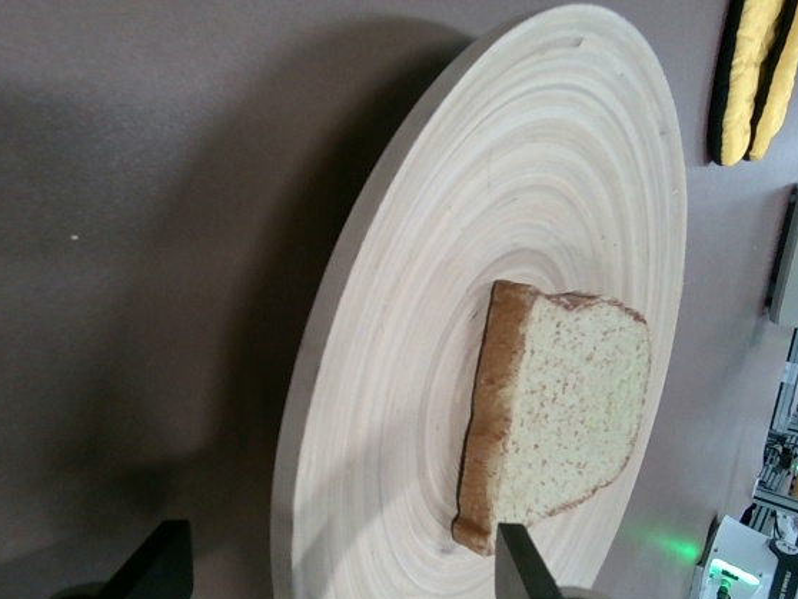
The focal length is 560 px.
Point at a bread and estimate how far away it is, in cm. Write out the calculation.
Pixel: (562, 375)
Opposite edges: (538, 521), (575, 294)
Apparent size = √((575 − 538)² + (521 − 294)²) = 230 px
Real size ≈ 11.0 cm
Depth = focal length × real size / apparent size = 560 × 11.0 / 230 = 26.8 cm
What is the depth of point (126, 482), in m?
0.144
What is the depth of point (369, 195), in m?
0.130
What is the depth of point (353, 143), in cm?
17.9
